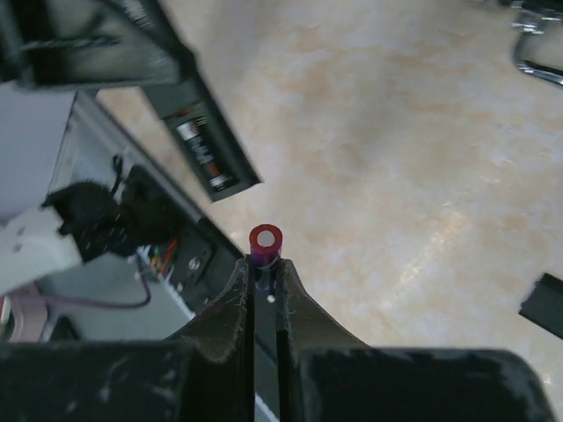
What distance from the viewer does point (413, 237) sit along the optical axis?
0.348 m

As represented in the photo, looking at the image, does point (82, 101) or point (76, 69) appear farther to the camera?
point (82, 101)

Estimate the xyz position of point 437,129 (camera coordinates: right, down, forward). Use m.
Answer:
(0.135, -0.070, 0.328)

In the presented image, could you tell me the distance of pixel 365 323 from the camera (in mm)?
382

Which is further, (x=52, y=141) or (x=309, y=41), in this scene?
(x=52, y=141)

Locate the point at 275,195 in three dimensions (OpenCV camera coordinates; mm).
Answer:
(-7, -17, 433)

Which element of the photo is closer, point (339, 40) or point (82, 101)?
point (339, 40)

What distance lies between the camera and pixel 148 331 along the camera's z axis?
587 mm

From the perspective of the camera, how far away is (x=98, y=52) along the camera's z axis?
197mm

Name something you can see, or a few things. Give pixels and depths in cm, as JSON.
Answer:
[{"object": "purple battery", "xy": [266, 238], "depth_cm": 12.3}, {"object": "remote", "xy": [200, 145], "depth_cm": 22.5}]

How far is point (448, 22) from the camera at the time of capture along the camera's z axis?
12.47 inches

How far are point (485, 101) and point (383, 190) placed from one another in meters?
0.111

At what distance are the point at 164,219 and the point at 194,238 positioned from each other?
0.050 m

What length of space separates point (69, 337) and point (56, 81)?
662mm

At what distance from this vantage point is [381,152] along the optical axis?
0.359 meters

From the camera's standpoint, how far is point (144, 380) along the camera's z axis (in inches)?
1.26

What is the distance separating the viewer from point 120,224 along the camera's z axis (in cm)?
43.7

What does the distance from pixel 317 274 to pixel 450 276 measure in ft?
0.443
